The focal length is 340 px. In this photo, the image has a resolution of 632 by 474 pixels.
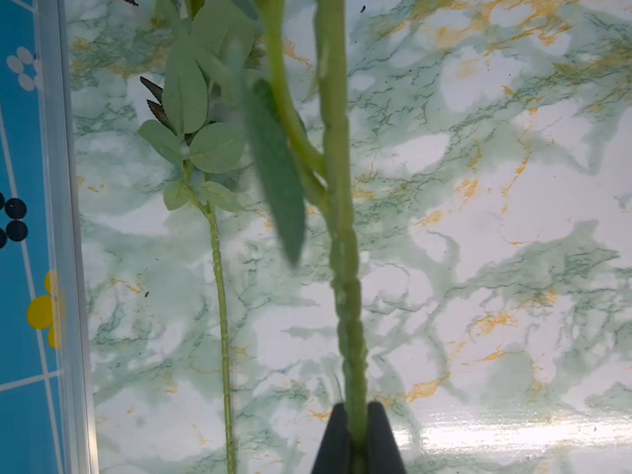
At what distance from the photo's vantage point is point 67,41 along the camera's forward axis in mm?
293

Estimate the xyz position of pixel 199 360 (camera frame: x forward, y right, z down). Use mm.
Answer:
(274, -88, 90)

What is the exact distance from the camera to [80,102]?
29.0cm

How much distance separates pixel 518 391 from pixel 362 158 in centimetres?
19.6

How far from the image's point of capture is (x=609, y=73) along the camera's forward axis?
0.216m

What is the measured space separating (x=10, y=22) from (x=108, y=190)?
6.54 inches

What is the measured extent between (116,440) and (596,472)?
0.362m

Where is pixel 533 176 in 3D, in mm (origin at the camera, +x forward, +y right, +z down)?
(227, 158, -41)

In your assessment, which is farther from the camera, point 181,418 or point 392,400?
point 181,418

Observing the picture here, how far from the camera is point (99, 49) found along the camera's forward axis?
0.937 feet

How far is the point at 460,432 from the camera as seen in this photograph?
0.239 meters

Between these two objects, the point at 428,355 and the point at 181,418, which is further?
the point at 181,418

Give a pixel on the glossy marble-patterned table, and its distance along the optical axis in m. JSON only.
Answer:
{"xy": [584, 208], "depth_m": 0.221}

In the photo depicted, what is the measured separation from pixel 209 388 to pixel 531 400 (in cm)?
24.0

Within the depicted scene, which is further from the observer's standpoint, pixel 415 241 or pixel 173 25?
pixel 173 25

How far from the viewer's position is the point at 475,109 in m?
0.233

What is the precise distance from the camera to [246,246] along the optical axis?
266 millimetres

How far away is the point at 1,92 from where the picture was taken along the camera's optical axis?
30.6cm
